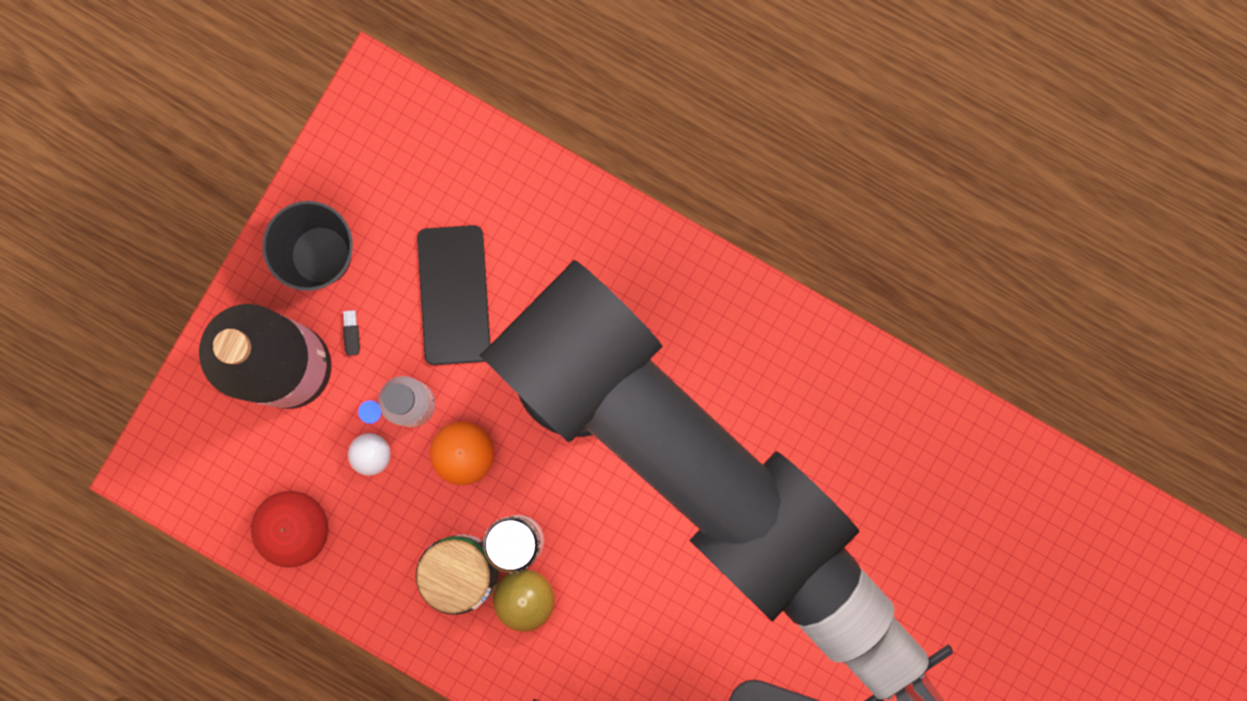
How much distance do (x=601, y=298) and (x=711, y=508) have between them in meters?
0.207

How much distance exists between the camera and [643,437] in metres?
1.581

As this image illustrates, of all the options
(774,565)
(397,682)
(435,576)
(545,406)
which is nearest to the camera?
(545,406)

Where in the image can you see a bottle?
[406, 401]

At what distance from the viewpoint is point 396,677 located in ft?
9.894

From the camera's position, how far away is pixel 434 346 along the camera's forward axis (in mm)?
2102

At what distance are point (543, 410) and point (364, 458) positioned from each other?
22.46 inches

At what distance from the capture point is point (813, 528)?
1647mm

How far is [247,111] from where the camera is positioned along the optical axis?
307.0cm

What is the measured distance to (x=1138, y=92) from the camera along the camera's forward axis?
120.80 inches

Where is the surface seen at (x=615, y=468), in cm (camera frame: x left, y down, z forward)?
(0.8, 12.1, 210.2)

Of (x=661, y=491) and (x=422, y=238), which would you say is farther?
(x=422, y=238)

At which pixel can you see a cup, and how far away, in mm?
(308, 245), 2113 mm

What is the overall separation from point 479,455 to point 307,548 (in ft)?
0.634

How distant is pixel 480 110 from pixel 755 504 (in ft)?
2.183

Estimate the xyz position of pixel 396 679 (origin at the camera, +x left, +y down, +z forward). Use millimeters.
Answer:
(331, 481, 3016)

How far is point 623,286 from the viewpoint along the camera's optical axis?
6.934ft

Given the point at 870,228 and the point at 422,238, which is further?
the point at 870,228

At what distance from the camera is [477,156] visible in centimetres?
212.3
